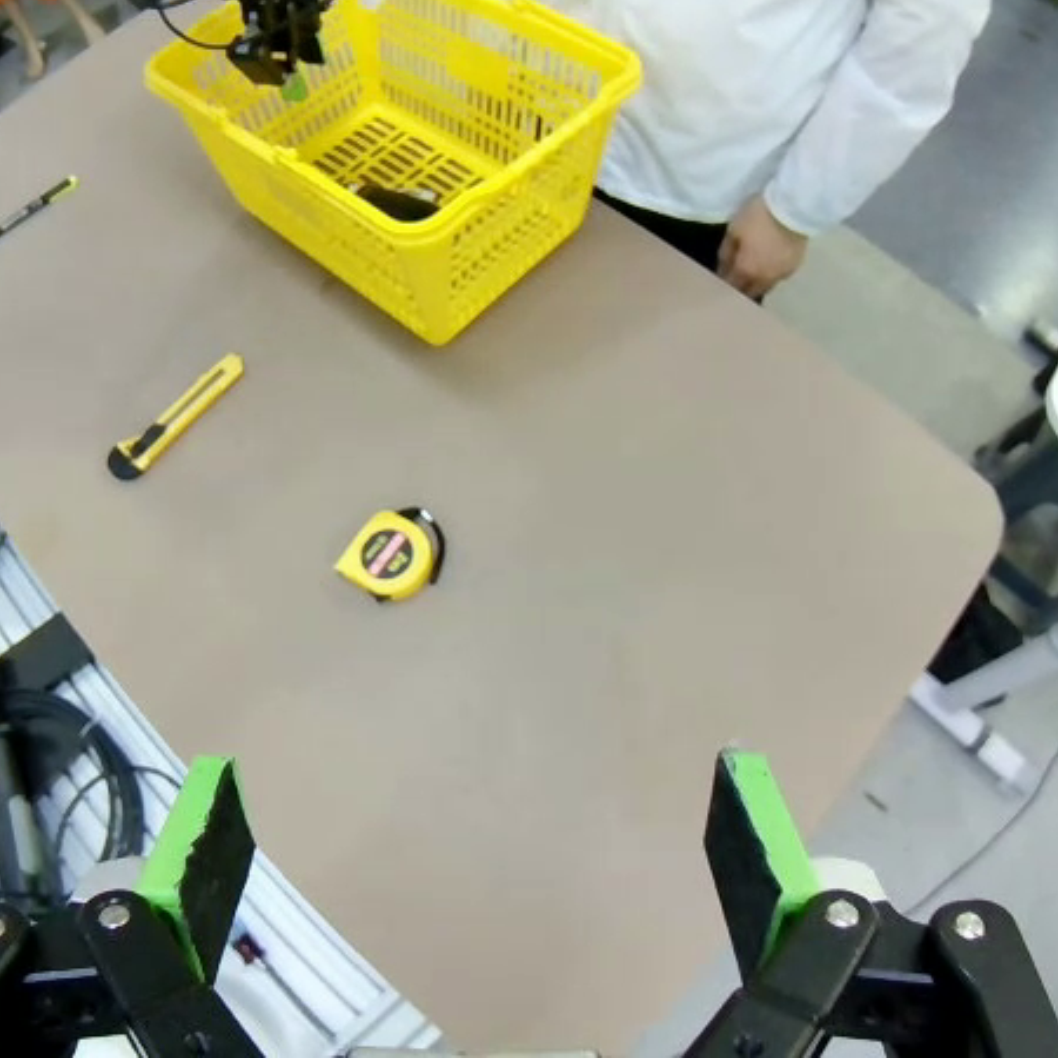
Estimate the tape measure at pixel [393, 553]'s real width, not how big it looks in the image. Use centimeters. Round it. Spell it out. seven centimetres
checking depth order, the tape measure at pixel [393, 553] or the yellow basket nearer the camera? the tape measure
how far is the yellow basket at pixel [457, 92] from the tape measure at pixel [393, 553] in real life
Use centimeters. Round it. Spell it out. forty-four centimetres
